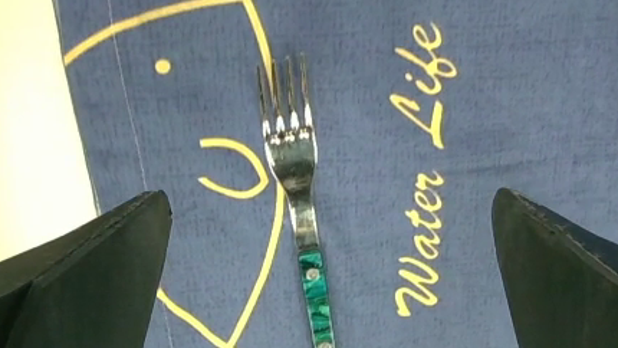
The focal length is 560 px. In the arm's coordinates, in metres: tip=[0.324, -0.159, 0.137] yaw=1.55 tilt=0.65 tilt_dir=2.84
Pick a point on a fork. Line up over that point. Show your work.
Fork: at (291, 145)
Going straight down, the gripper lands at: (279, 113)
Error right in the picture ≈ 0.004 m
Error up in the picture ≈ -0.017 m
Picture right, in the arm's axes = (cos(yaw), sin(yaw)) = (cos(1.55), sin(1.55)) = (0.021, 1.000)
Picture up, in the arm's axes = (-sin(yaw), cos(yaw)) = (-1.000, 0.021)
Move = error right · picture right + error up · picture up = 0.004 · (0.021, 1.000) + (-0.017) · (-1.000, 0.021) = (0.017, 0.004) m
Target = tip + move = (0.324, -0.159) + (0.017, 0.004) = (0.341, -0.155) m
Distance to move = √(0.017² + 0.004²) = 0.017 m
Lined up before the move (within 0.02 m)? 0.017 < 0.02, so yes
